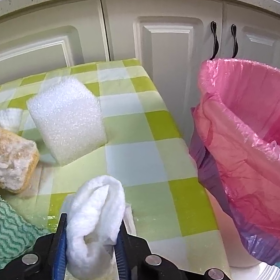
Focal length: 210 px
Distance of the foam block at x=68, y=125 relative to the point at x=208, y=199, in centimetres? 14.7 cm
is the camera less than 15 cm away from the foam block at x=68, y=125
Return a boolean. false
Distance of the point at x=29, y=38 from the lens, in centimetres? 37.9 cm
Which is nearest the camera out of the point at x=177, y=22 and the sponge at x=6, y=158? the sponge at x=6, y=158
